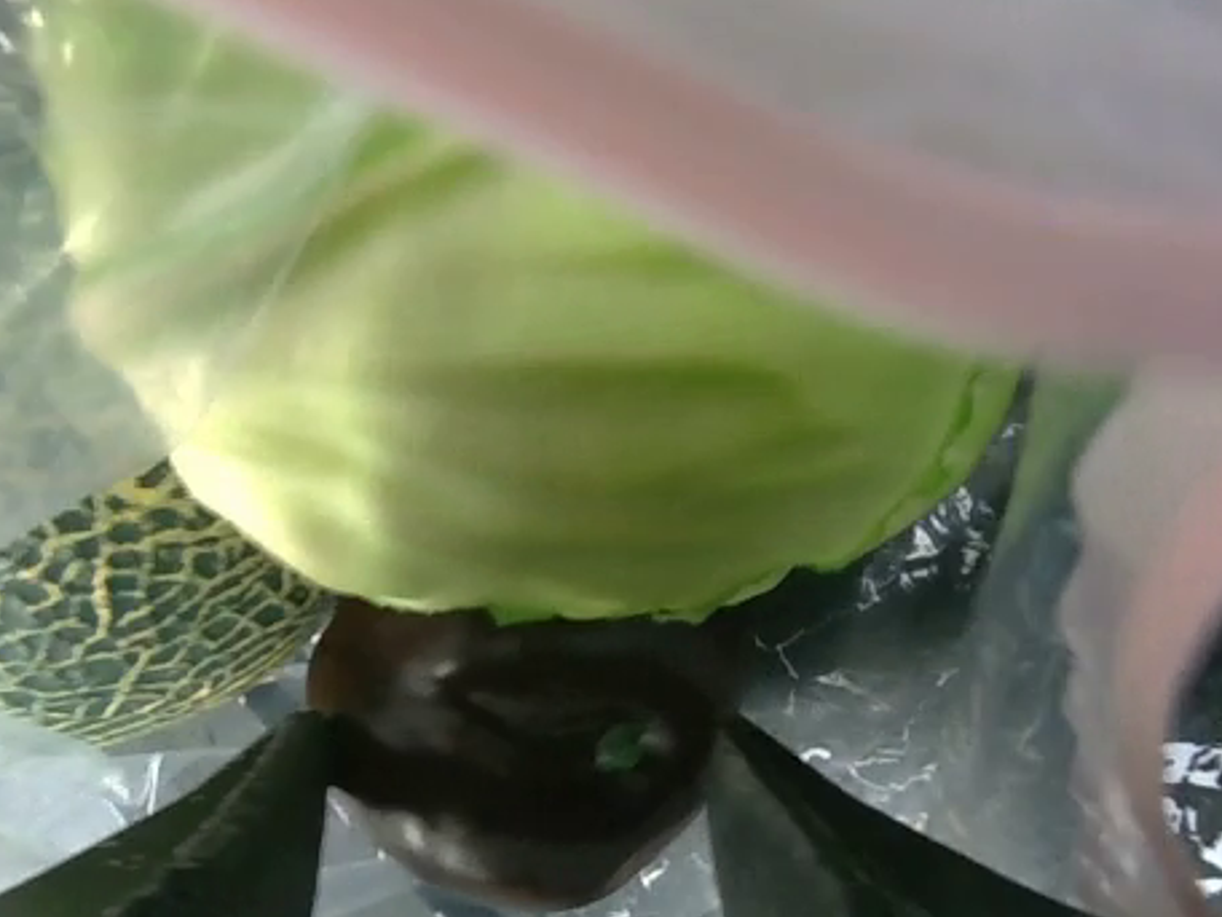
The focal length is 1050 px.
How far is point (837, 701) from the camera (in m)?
0.17
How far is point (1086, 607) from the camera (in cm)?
13.4
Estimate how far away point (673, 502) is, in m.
0.11
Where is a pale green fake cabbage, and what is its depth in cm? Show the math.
Pixel: (499, 398)
Edge pixels: (353, 593), (535, 172)
Apparent size = sqrt((535 - 353)^2 + (593 - 172)^2) = 459 px
Actual size ≈ 4.7 cm
Distance = focal length * actual size / apparent size = 1050 * 4.7 / 459 = 10.8 cm
